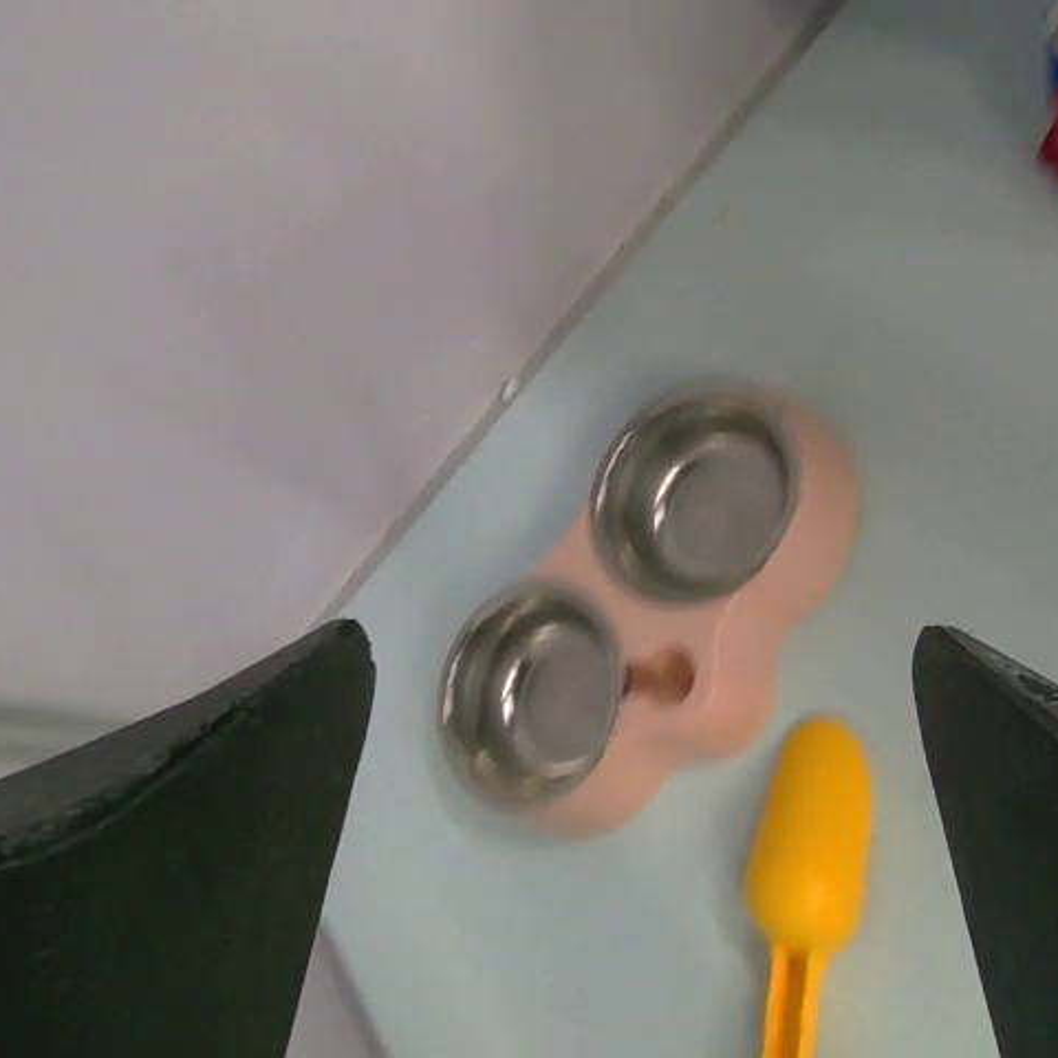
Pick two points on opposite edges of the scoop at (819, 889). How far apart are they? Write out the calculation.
True size: about 5.9 cm
Edges: (747, 883), (865, 894)
Apparent size = sqrt((865 - 747)^2 + (894 - 883)^2) = 119 px
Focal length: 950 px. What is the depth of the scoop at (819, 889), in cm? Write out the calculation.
Distance from the camera = focal length * true size / apparent size = 950 * 5.9 / 119 = 47.1 cm
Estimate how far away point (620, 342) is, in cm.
66.8
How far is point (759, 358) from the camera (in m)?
0.607
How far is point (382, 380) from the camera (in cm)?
65.3
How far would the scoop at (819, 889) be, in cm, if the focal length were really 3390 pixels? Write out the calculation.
Distance from the camera = focal length * true size / apparent size = 3390 * 5.9 / 119 = 168.1 cm
